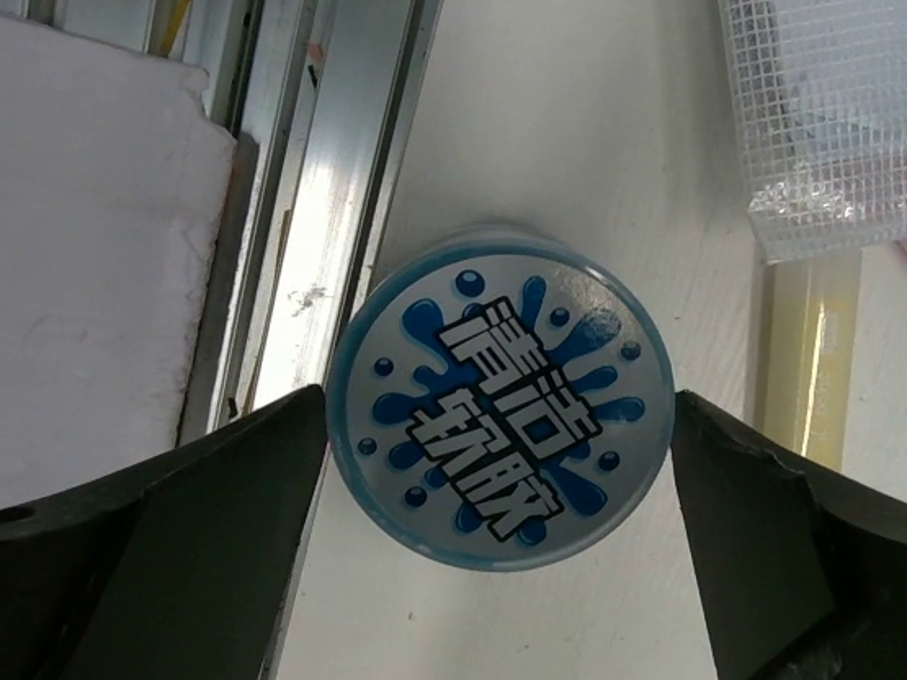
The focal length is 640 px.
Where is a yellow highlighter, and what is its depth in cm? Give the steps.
Pixel: (801, 340)
Edges: (760, 353), (851, 360)
Apparent size = √((851 − 760)² + (360 − 353)²) = 91 px
Real size ≈ 2.5 cm
Distance from the camera = focal length × real size / apparent size = 640 × 2.5 / 91 = 17.6 cm
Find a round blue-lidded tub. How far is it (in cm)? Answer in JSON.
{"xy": [491, 455], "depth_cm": 13.2}
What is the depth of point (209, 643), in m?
0.10
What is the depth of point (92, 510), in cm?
7.7
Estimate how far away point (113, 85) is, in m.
0.16
